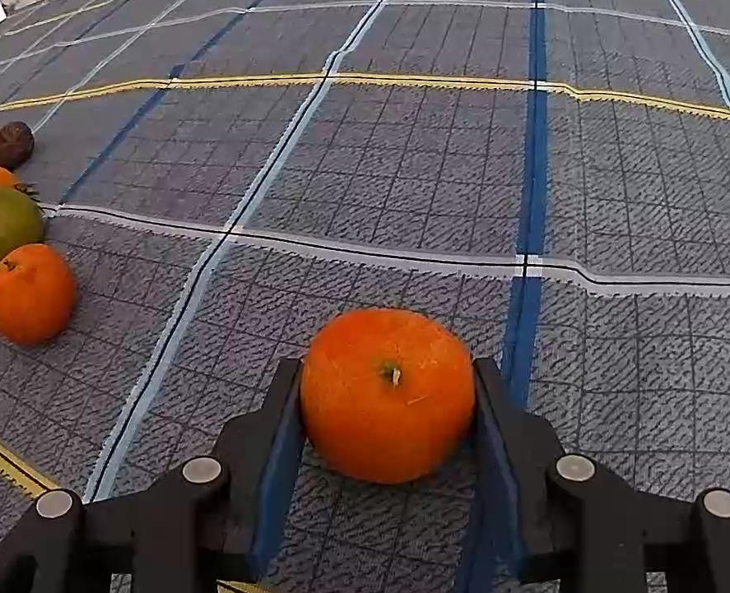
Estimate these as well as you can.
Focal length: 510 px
Compare the point at column 679, row 405 with the point at column 258, row 25: which one is closer to the camera? point at column 679, row 405
Estimate the distance between the camera and the point at column 148, row 366. Report lengths in centimetres. 14.8
does the point at column 230, row 491 sit closer to the lens than the point at column 365, row 258 does yes
What's the camera's distance to the point at column 636, row 405 (centimetres)? 11.5
